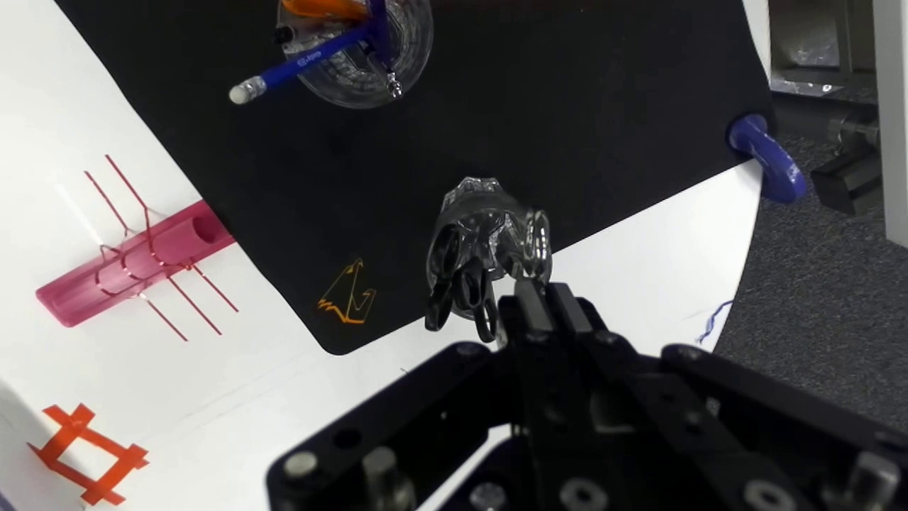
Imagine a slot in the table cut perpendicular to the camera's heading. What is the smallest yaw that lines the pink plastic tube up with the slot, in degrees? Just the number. 27
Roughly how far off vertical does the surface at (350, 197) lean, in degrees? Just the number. 90
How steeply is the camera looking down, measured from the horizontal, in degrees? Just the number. 67
